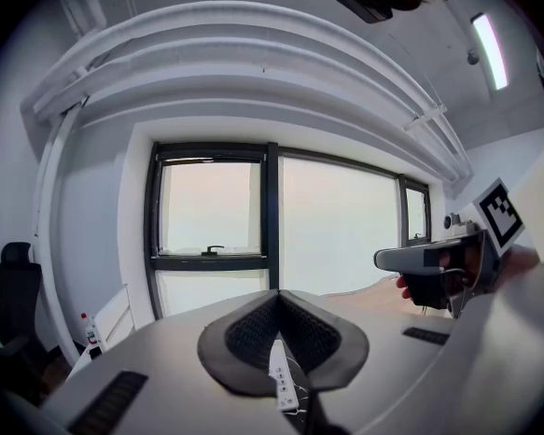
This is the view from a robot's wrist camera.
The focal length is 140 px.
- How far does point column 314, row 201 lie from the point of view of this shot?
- 115.7 centimeters
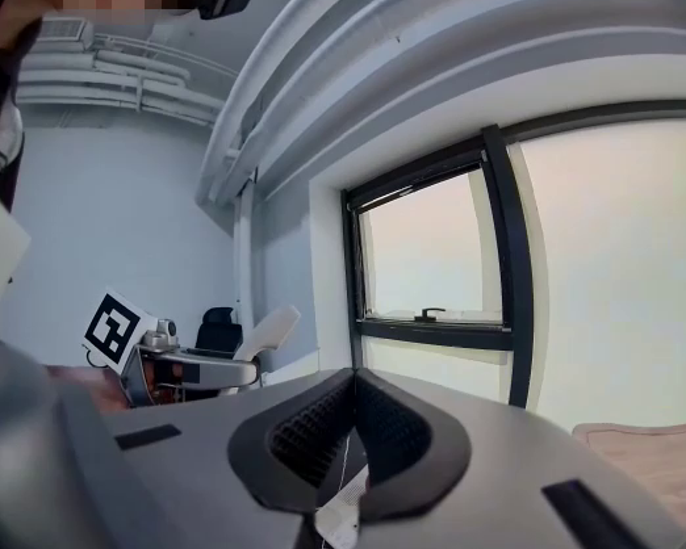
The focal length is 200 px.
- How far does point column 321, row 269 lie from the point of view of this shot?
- 112.1 centimeters
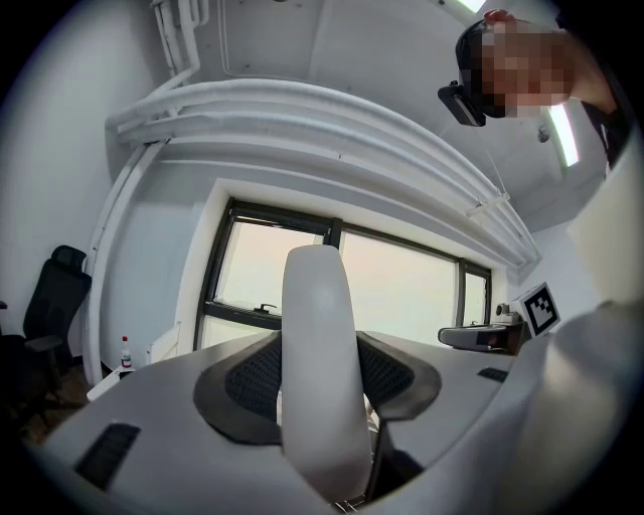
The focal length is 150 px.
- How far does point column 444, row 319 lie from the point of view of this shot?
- 133.6 centimeters
